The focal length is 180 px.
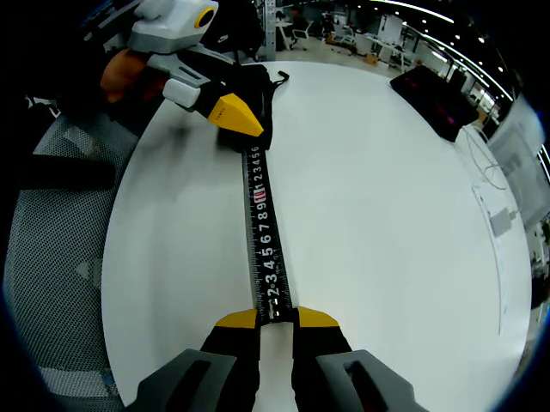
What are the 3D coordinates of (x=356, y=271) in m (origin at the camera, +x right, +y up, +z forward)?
(0.066, -0.043, 0.135)

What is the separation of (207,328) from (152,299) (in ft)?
0.20

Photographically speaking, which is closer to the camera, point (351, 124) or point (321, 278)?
point (321, 278)

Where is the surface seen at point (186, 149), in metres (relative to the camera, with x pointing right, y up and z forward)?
(-0.114, 0.088, 0.201)

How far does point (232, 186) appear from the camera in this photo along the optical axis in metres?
0.17

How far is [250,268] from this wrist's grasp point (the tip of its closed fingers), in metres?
0.04

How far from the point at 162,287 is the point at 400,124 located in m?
0.39

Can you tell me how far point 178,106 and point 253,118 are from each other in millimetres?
224

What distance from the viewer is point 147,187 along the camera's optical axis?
178 millimetres

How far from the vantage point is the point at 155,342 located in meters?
0.11

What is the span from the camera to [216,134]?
0.21 meters

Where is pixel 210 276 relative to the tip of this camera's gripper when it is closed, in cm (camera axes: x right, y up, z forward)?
(-5.7, 1.5, 1.2)

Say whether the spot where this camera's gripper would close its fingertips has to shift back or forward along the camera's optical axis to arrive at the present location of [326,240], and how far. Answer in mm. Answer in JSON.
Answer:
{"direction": "forward", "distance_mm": 21}

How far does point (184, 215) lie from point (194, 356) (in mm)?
138

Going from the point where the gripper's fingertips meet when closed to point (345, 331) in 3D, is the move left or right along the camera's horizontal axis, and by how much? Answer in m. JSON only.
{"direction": "right", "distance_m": 0.050}

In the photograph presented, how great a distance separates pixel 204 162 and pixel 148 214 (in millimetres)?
86

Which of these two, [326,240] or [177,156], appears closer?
[326,240]

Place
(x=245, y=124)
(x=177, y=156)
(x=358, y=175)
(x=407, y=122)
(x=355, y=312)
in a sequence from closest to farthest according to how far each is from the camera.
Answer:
(x=355, y=312), (x=245, y=124), (x=358, y=175), (x=177, y=156), (x=407, y=122)

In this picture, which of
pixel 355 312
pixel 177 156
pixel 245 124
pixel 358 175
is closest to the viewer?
pixel 355 312

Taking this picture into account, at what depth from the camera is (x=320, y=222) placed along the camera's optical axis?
0.504 ft

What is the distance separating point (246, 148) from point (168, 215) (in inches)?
4.14

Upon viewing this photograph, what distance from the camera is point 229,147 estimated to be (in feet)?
0.65

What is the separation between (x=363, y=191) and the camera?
0.17m

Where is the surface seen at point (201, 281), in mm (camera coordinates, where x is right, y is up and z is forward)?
(-61, -51, 135)

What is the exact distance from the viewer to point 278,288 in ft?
0.37

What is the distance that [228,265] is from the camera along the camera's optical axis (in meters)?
0.14
